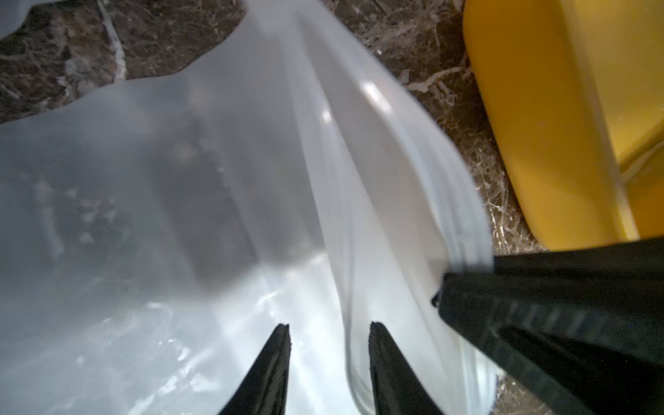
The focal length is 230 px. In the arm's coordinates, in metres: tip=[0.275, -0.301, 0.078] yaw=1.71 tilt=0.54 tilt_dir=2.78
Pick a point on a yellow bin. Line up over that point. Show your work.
Yellow bin: pixel (568, 59)
Going straight down, the gripper lands at: (301, 282)
Gap right in the image ≈ 0.123 m
Gap up in the image ≈ 0.115 m
Image right, in the arm's axes = (cos(yaw), sin(yaw)) = (cos(1.71), sin(1.71)) = (-0.139, 0.990)
Image up, in the arm's axes = (-sin(yaw), cos(yaw)) = (-0.990, -0.139)
Move = gap right × image right + gap up × image up = 0.123 × (-0.139, 0.990) + 0.115 × (-0.990, -0.139) = (-0.131, 0.106) m
Goal = tip + move = (0.275, -0.301) + (-0.131, 0.106) = (0.144, -0.195) m
Distance to move = √((-0.131)² + 0.106²) = 0.169 m
Lined up before the move (within 0.02 m)? 0.169 ≥ 0.02, so no
